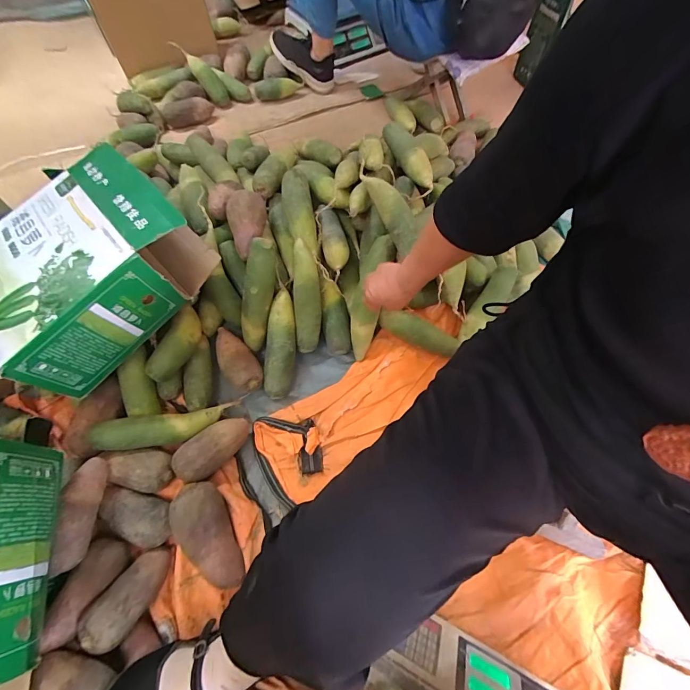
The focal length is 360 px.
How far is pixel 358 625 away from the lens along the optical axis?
0.771 ft

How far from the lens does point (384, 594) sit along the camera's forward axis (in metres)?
0.248

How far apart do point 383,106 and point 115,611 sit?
145.4 cm

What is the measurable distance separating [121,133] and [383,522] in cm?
129.3

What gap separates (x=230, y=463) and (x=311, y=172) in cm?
63.3

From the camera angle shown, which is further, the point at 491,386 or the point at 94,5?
the point at 94,5

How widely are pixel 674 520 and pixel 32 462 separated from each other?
0.699m

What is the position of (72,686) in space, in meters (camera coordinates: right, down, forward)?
(-0.333, 0.418, 0.446)

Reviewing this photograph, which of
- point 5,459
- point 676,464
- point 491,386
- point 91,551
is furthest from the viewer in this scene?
point 91,551

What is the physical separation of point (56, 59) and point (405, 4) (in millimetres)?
1368

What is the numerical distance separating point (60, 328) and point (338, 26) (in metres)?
1.403

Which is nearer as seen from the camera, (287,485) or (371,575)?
(371,575)

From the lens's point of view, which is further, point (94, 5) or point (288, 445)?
point (94, 5)

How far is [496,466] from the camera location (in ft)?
1.017

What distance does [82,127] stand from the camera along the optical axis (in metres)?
1.257

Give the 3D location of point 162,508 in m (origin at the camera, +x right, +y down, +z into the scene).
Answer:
(-0.303, 0.272, 0.607)

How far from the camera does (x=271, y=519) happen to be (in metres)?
0.633

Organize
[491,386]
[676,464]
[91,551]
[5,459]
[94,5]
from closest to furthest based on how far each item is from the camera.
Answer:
[676,464] → [491,386] → [5,459] → [91,551] → [94,5]

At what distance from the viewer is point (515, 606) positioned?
0.547 meters

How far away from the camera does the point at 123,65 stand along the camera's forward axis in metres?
1.370

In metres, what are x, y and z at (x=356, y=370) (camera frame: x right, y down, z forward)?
(0.025, 0.053, 0.754)

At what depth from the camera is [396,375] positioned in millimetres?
751

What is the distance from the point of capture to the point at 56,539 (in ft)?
1.677
